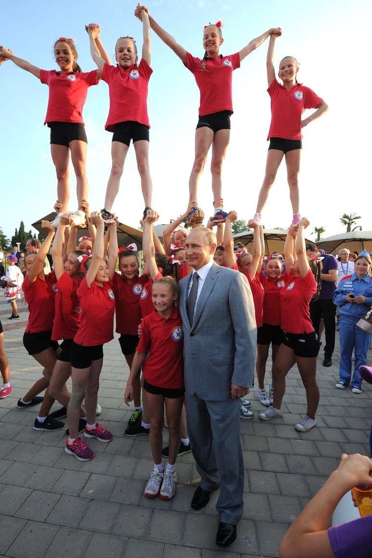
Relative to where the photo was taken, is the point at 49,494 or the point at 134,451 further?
the point at 134,451

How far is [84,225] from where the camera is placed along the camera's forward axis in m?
4.09

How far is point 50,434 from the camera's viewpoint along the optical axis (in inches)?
137

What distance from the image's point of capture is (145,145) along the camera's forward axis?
12.2 feet

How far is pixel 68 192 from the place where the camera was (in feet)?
13.6

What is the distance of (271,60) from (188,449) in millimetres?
5217

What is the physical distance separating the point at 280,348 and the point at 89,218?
2942 millimetres

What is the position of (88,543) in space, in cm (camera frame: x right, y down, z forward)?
(-71, 194, 209)

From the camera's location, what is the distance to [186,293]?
98.3 inches

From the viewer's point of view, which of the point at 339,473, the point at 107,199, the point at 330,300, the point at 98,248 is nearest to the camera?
the point at 339,473

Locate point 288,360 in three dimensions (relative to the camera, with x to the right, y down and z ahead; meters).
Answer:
(1.30, 1.03, 3.64)

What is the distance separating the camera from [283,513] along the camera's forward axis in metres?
2.38

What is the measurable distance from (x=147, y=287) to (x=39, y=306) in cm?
146

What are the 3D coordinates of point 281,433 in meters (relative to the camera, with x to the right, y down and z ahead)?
(1.19, 1.93, 3.57)

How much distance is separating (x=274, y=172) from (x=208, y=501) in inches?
154

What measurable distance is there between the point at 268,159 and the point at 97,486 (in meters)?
4.30

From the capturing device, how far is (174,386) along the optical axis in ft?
8.32

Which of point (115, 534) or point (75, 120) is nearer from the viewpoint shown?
point (115, 534)

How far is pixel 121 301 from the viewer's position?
351cm

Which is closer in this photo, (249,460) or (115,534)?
(115,534)

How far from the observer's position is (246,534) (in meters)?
2.21

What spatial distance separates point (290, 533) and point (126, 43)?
4.74m

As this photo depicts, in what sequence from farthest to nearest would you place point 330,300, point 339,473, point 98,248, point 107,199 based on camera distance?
point 330,300
point 107,199
point 98,248
point 339,473
